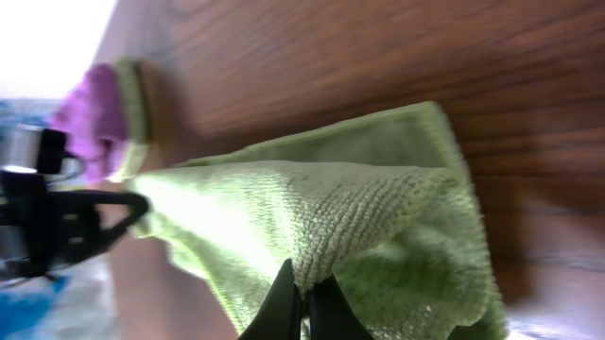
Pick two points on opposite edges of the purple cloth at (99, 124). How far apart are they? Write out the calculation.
Physical size ≈ 11.3 cm
Endpoints: (75, 89), (122, 156)
Size in pixels = √((122 − 75)² + (156 − 89)²) = 82 px
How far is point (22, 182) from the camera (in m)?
0.253
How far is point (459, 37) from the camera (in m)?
0.105
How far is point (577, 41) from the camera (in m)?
0.083
